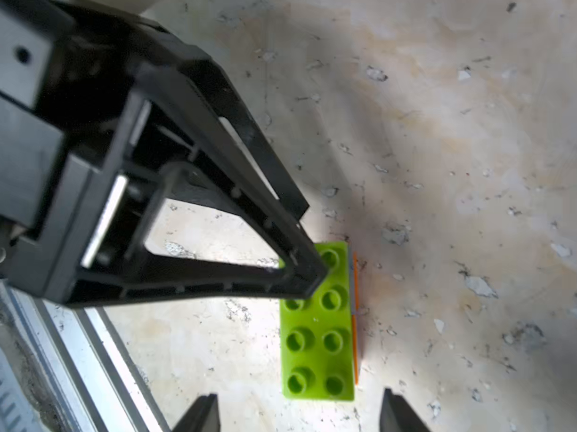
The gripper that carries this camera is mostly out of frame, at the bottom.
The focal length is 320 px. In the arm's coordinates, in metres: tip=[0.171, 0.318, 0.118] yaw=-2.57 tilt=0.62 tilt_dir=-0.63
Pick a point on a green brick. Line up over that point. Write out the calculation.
Green brick: at (318, 321)
Spot straight below the gripper: (311, 375)
Gap right in the image ≈ 0.003 m
Gap up in the image ≈ 0.022 m
Image right, in the arm's axes = (cos(yaw), sin(yaw)) = (cos(-2.57), sin(-2.57)) = (-0.841, -0.541)
Image up, in the arm's axes = (-sin(yaw), cos(yaw)) = (0.541, -0.841)
Move = gap right × image right + gap up × image up = 0.003 × (-0.841, -0.541) + 0.022 × (0.541, -0.841) = (0.009, -0.020) m
Target = tip + move = (0.171, 0.318) + (0.009, -0.020) = (0.180, 0.298) m
Distance to move = √(0.009² + (-0.020)²) = 0.022 m
Lined up before the move (within 0.02 m)? 0.022 ≥ 0.02, so no
